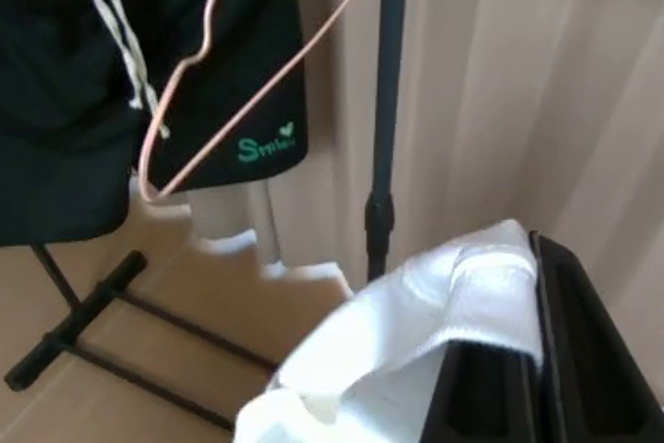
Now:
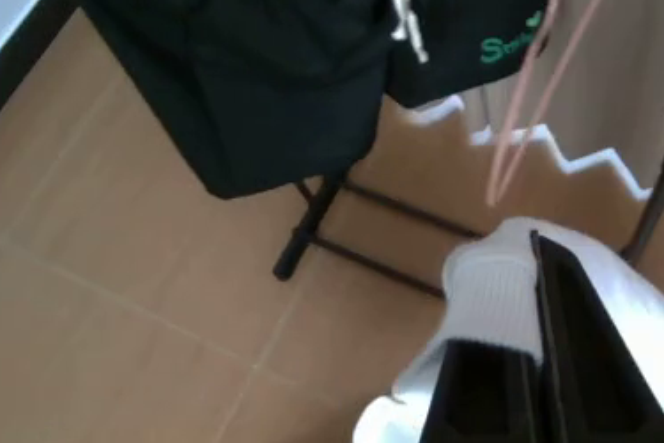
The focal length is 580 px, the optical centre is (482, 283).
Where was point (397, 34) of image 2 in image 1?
[134, 102]
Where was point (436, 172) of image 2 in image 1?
[224, 296]
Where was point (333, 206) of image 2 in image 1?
[102, 315]
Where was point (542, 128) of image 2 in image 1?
[335, 266]
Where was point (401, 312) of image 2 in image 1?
[154, 433]
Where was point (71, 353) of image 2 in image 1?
out of view
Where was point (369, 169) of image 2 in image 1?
[152, 285]
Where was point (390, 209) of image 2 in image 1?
[166, 327]
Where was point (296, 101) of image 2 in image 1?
[33, 159]
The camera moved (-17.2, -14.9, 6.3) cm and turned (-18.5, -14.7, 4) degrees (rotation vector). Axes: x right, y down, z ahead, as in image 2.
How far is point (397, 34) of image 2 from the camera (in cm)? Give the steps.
Same point in image 1: (134, 102)
Lens distortion: small
With the camera's turn undone = (134, 102) rotated by (18.5, 14.7, -4) degrees = (259, -74)
Disparity in x = 259 − 397 = -138 px
Pixels from centre = 259 − 482 = -223 px
Depth = (focal length × move right − pixels from centre × move ahead) ÷ disparity = (580 × (-17.2) − (-223) × 6.3) ÷ (-138) = (-9976 − (-1404.9)) ÷ (-138) = -8571.1 ÷ (-138) = 62.1 cm
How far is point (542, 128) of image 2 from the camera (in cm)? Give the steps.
Same point in image 1: (335, 266)
Lens distortion: small
With the camera's turn undone = (335, 266) rotated by (18.5, 14.7, -4) degrees = (476, 78)
Disparity in x = 476 − 542 = -66 px
Pixels from centre = 476 − 482 = -6 px
Depth = (focal length × move right − pixels from centre × move ahead) ÷ disparity = (580 × (-17.2) − (-6) × 6.3) ÷ (-66) = (-9976 − (-37.8)) ÷ (-66) = -9938.2 ÷ (-66) = 150.6 cm
